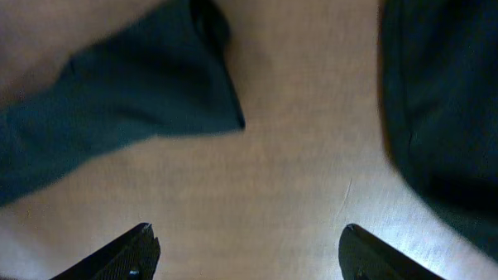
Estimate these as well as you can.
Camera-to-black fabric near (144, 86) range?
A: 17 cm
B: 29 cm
A: 17 cm
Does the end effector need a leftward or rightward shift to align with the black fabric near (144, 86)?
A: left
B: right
A: left
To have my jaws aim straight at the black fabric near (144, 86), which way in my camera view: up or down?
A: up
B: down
A: up
